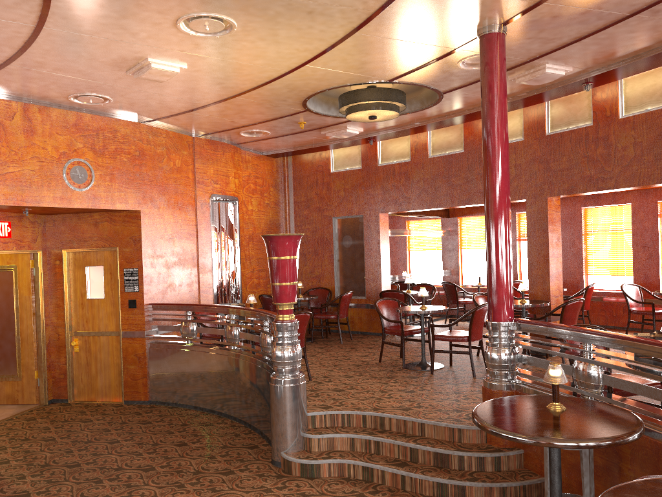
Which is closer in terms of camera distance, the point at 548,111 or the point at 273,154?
the point at 548,111

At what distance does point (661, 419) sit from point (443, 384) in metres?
2.94

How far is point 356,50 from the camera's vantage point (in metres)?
5.01

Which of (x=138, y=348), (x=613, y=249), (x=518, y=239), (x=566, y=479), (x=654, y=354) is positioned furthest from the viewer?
(x=518, y=239)

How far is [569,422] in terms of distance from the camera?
9.52ft

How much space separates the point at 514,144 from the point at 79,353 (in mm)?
6402

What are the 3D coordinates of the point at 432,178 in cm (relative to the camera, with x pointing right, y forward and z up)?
(157, 884, 119)

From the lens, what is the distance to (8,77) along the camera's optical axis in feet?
17.8

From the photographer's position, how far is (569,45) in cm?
506

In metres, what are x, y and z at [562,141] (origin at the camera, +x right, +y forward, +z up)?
(2.89, 7.14, 1.43)

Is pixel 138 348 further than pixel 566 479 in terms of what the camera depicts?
Yes

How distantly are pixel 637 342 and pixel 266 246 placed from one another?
2.95 meters

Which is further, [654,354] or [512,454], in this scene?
[512,454]

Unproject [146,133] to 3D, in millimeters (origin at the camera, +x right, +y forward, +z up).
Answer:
(-2363, 7338, 1571)

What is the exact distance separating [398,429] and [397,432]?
3 cm

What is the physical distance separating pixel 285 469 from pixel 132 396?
10.5 feet

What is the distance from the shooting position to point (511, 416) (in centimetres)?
303

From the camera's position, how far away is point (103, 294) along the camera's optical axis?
744cm

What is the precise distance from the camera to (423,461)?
4.60 meters

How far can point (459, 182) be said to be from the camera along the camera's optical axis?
8488 millimetres

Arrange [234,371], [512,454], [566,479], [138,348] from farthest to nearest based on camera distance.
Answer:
1. [138,348]
2. [234,371]
3. [512,454]
4. [566,479]

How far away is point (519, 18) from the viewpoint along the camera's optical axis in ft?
14.5

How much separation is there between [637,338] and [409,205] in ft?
19.3
